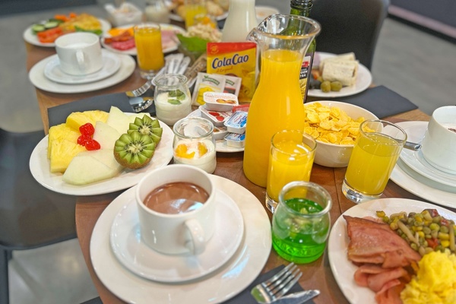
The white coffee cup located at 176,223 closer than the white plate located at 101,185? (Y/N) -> Y
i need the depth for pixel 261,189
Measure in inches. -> Pixel 261,189 sits about 28.7in away.
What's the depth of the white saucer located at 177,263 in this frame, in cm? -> Around 59.7cm.
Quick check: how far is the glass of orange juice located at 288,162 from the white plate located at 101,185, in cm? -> About 26.2cm.
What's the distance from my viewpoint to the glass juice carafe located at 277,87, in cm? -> That's 66.7cm.
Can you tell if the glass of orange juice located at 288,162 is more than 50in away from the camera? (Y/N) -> N
